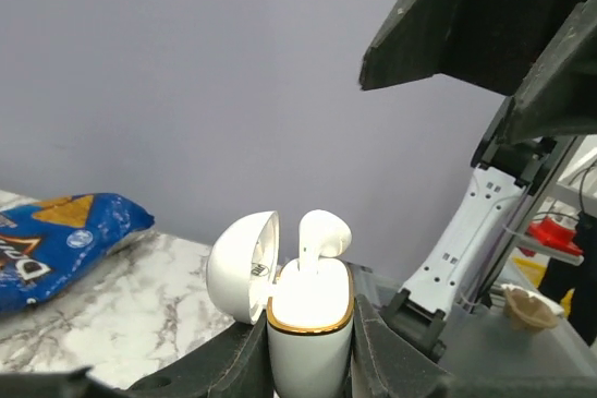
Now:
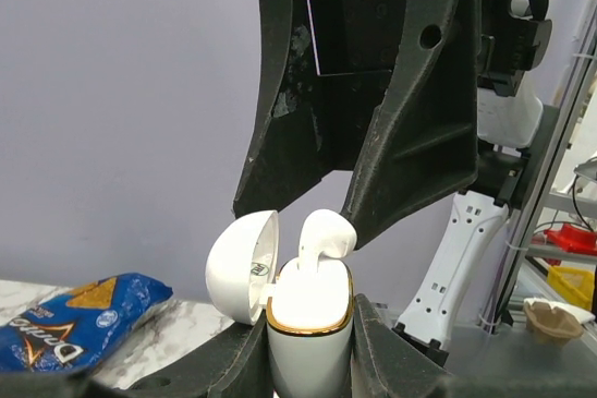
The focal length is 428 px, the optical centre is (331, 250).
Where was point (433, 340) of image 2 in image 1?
[438, 310]
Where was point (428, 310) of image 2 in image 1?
[437, 279]
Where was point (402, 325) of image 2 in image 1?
[407, 291]
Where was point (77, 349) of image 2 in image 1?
[43, 267]
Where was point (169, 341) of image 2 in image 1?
[145, 274]
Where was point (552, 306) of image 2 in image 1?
[530, 295]
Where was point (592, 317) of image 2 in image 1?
[561, 311]
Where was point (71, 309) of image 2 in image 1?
[38, 222]
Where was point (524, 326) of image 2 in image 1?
[501, 311]
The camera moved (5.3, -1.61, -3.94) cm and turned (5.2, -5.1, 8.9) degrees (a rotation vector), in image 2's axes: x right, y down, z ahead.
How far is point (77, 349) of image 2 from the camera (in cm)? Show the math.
In image 1: (43, 267)
Lens distortion: small
With the camera's turn undone = (43, 267) rotated by (-5.2, 5.1, -8.9) degrees = (101, 344)
Shift in x = 101 - 77 = 24 px
Pixels from centre = 101 - 331 = -230 px
Depth = (focal length · move right - pixels from centre · move ahead) / shift = (428 · 5.3 - (-230) · (-3.94)) / 24 = (2268.4 - 906.2) / 24 = 1362.2 / 24 = 56.8 cm
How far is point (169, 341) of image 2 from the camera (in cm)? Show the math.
In image 1: (145, 274)
Lens distortion: small
With the camera's turn undone = (145, 274) rotated by (-5.2, 5.1, -8.9) degrees = (195, 337)
Shift in x = 195 - 169 = 26 px
Pixels from centre = 195 - 331 = -136 px
Depth = (focal length · move right - pixels from centre · move ahead) / shift = (428 · 5.3 - (-136) · (-3.94)) / 26 = (2268.4 - 535.84) / 26 = 1732.56 / 26 = 66.6 cm
